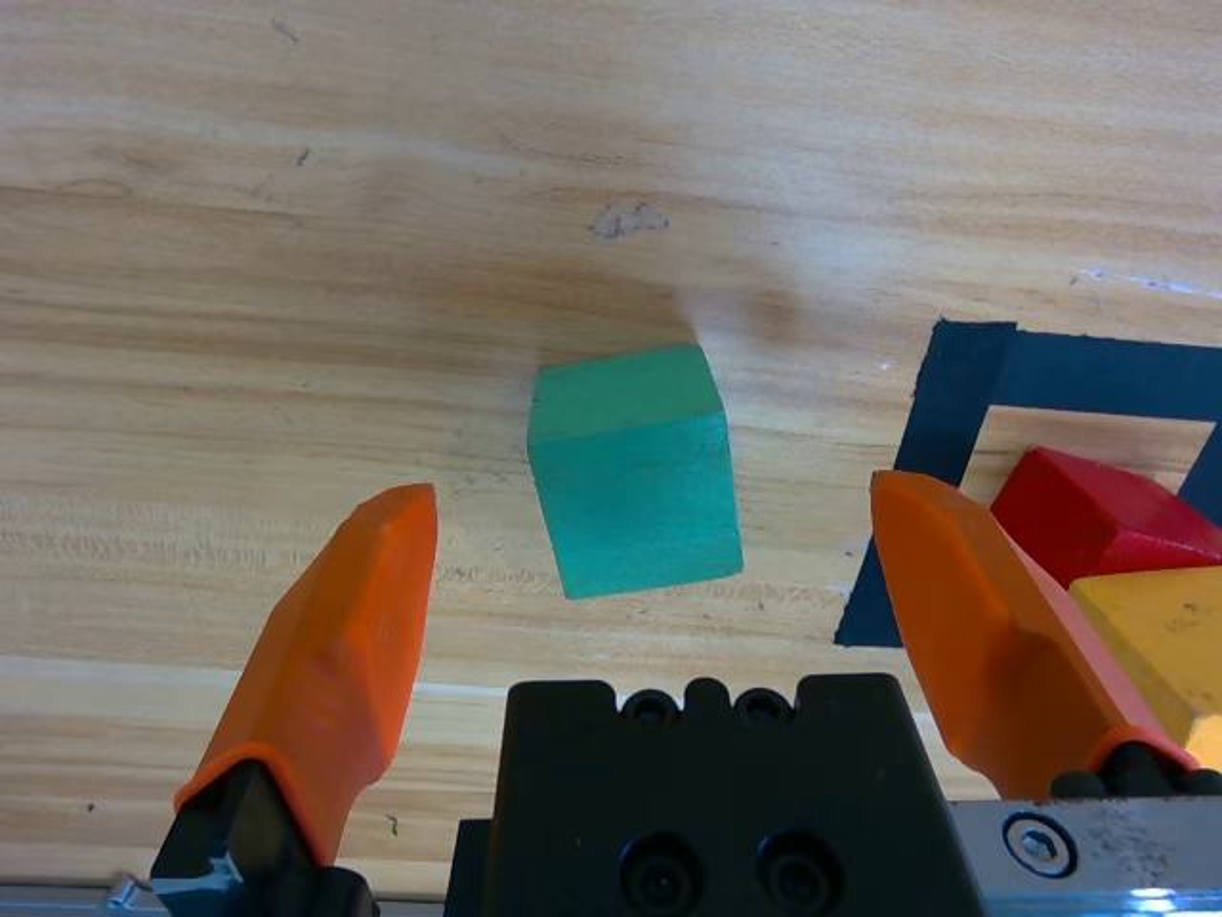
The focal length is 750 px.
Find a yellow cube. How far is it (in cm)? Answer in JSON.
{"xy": [1156, 650], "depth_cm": 14.7}
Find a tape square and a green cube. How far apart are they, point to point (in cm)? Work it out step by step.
Tape square: at (955, 459), depth ≈ 19.9 cm
Green cube: at (634, 470), depth ≈ 15.2 cm
Gap across the image ≈ 8.7 cm
Depth gap = 19.9 - 15.2 = 4.7 cm
Distance = √(gap across the image² + depth gap²) = √(8.7² + 4.7²) = 9.9 cm
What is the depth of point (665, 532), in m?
0.159
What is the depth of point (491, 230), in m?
0.168
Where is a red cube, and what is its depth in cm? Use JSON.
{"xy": [1098, 526], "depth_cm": 17.0}
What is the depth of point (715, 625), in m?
0.225
